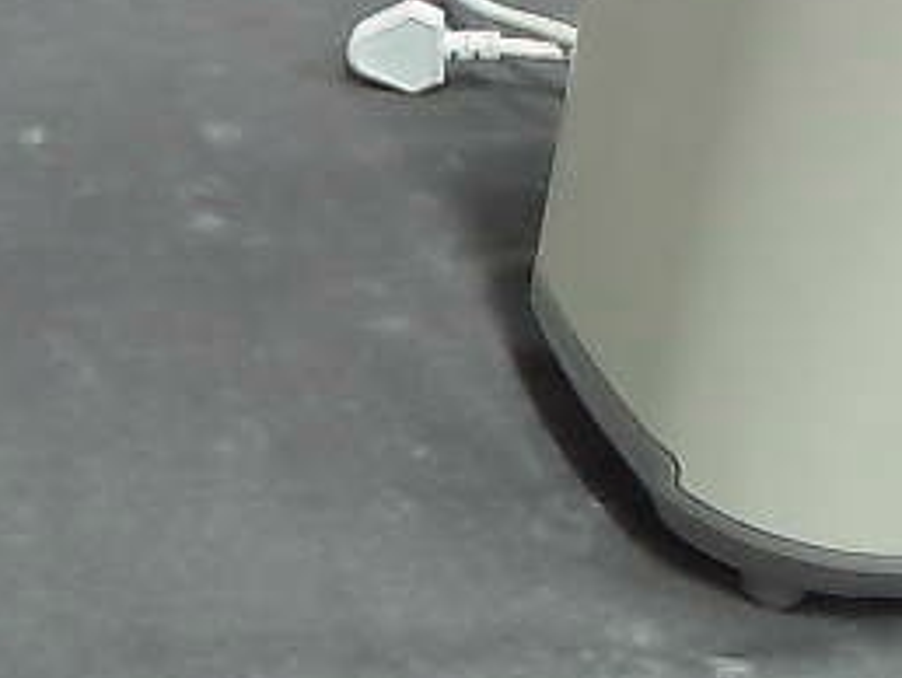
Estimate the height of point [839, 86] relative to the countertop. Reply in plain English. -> Point [839, 86] is 4.7 inches above the countertop.
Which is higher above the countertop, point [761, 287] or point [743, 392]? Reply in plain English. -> Of point [761, 287] and point [743, 392], point [761, 287] is higher.
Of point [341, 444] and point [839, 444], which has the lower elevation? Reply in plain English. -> The one that's lower is point [341, 444].
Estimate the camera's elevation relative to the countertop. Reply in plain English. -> The camera is 8.5 inches above the countertop.
